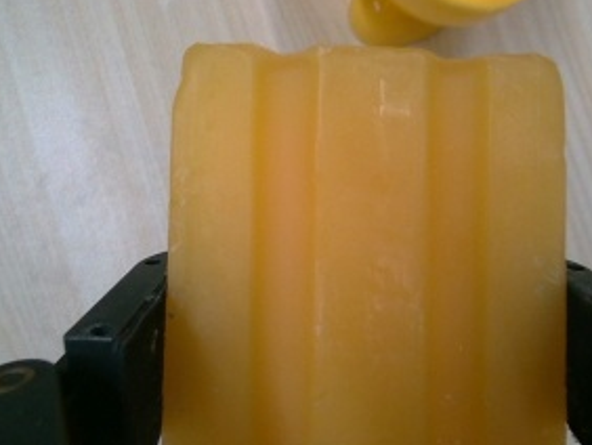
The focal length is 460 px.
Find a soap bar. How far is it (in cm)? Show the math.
Pixel: (368, 273)
Opposite edges: (168, 268), (565, 268)
Apparent size = 565 - 168 = 397 px
True size: about 6.4 cm
Depth = focal length * true size / apparent size = 460 * 6.4 / 397 = 7.4 cm
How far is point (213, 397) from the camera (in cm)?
7.3
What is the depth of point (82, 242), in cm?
16.5
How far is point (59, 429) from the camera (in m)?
0.05
